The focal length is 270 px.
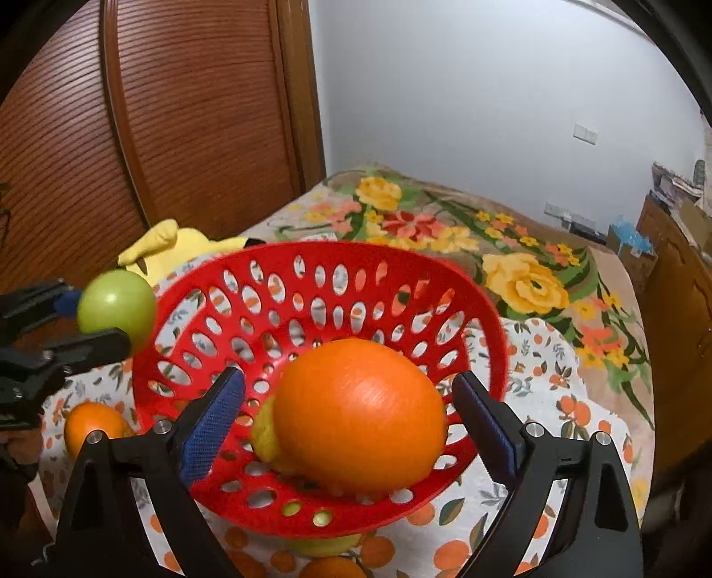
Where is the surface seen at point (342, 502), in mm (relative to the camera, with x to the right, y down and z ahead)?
(-3, 111, 115)

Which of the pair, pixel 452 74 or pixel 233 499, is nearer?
pixel 233 499

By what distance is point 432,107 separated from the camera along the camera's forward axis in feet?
4.824

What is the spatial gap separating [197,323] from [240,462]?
121 millimetres

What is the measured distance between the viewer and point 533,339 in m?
0.466

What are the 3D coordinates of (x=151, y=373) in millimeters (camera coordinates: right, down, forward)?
(-140, 56, 152)

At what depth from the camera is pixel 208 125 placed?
28.43 inches

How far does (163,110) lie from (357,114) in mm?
1588

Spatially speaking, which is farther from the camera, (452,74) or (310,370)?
(452,74)

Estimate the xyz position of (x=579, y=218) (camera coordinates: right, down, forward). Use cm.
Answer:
(161.9, -53.3, 135.9)

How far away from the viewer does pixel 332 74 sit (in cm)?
158.6

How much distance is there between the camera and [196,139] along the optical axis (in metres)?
0.708

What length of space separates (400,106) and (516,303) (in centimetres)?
164.0

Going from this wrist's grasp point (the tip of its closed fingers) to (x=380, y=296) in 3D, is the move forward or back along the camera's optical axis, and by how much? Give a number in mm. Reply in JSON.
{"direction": "forward", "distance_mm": 118}

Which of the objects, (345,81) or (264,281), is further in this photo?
(345,81)

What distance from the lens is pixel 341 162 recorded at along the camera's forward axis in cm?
213.8

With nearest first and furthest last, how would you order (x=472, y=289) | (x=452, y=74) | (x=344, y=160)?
(x=472, y=289), (x=452, y=74), (x=344, y=160)

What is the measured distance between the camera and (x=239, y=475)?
137 mm

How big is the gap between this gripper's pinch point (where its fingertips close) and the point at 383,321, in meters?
0.121

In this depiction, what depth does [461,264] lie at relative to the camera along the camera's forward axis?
0.791 m

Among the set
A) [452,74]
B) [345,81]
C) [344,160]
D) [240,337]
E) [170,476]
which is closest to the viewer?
[170,476]

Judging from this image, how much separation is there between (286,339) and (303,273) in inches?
2.66

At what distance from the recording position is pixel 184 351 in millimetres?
194

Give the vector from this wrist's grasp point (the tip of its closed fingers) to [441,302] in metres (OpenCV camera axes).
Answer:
(0.076, -0.030, 0.089)

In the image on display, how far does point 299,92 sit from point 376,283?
2.002m

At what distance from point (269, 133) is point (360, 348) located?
114.8 cm

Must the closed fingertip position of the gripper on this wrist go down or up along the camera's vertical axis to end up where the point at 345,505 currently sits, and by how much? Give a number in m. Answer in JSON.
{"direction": "down", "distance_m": 0.073}
